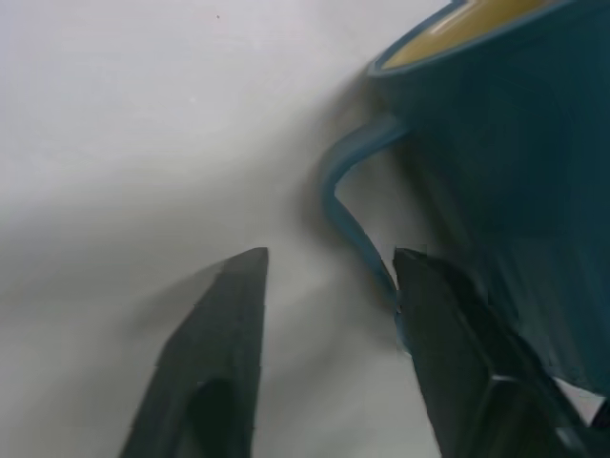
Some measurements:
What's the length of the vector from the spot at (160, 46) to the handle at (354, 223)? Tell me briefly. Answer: Estimated: 6.5 cm.
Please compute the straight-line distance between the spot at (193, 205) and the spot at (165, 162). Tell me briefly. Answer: About 1.3 cm apart.
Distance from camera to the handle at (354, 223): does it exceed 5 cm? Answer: yes
